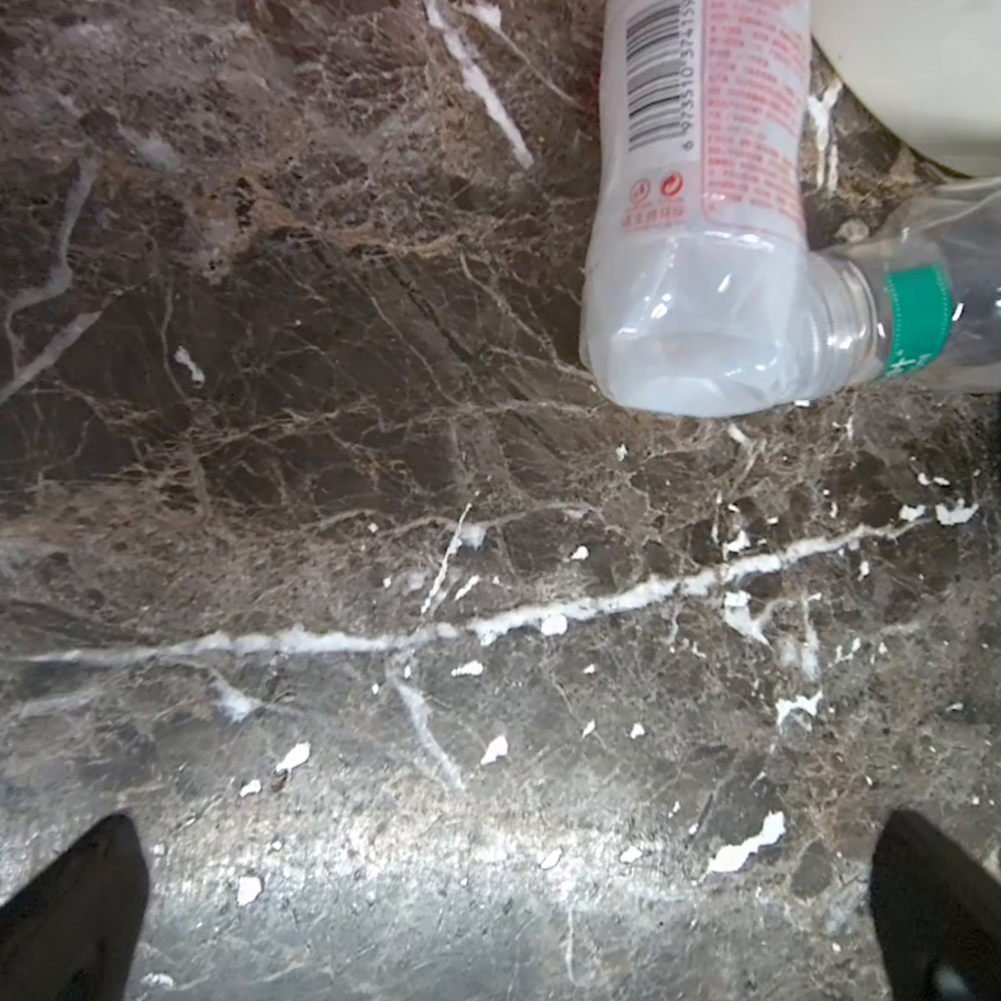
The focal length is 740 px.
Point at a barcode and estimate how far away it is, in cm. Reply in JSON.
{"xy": [658, 29], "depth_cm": 18.4}
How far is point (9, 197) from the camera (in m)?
0.17
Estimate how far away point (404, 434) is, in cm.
20.1
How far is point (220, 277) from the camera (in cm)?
18.6
